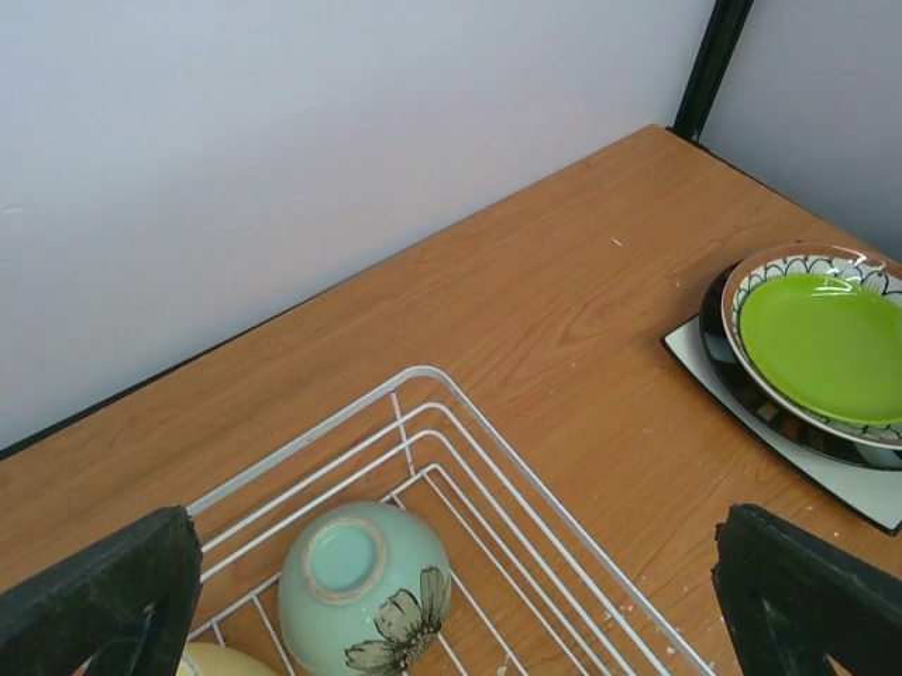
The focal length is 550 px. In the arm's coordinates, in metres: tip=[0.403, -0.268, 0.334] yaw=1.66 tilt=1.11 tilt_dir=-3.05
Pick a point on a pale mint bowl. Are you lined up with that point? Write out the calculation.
Pale mint bowl: pixel (364, 585)
Where the gripper would land if lowered vertically: below the picture
Offset right in the picture ≈ -0.056 m
Offset up in the picture ≈ 0.062 m
Picture right, in the arm's axes = (cos(yaw), sin(yaw)) = (cos(1.66), sin(1.66)) = (-0.089, 0.996)
Picture up, in the arm's axes = (-sin(yaw), cos(yaw)) = (-0.996, -0.089)
Move = offset right * picture right + offset up * picture up = -0.056 * (-0.089, 0.996) + 0.062 * (-0.996, -0.089) = (-0.057, -0.061) m
New position = tip + move = (0.403, -0.268) + (-0.057, -0.061) = (0.346, -0.329) m
Distance to move = sqrt((-0.057)^2 + (-0.061)^2) = 0.083 m
Lined up (within 0.02 m)? 0.083 >= 0.02, so no
